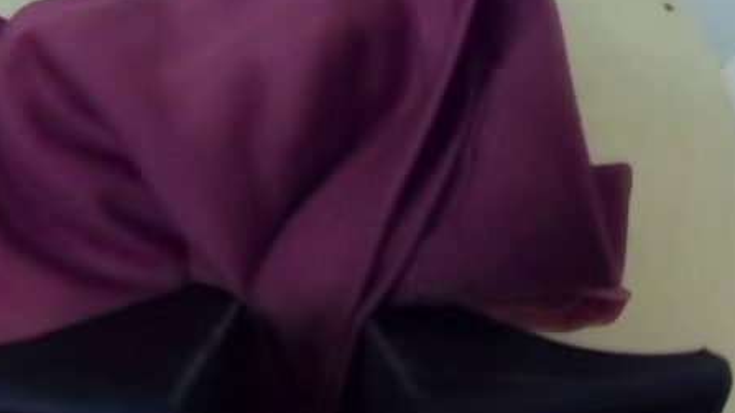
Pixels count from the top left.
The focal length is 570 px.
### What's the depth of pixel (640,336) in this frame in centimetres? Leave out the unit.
18.8

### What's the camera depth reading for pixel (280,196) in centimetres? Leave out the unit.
8.7

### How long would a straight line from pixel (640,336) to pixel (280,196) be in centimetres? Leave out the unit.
16.1

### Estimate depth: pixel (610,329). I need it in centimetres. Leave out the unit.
18.6

